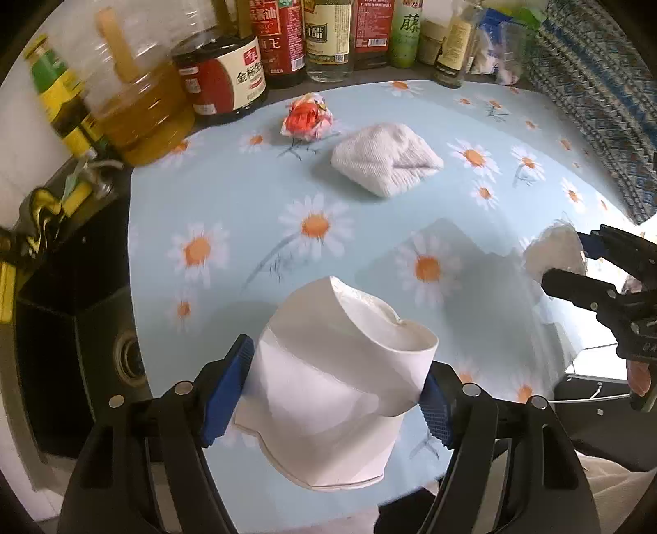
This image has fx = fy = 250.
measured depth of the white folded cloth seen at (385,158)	17.6 centimetres
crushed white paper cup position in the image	(340,382)
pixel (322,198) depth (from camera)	21.5 centimetres
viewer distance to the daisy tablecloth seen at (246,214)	21.1 centimetres
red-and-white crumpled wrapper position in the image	(306,119)
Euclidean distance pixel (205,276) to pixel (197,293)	1.6 centimetres
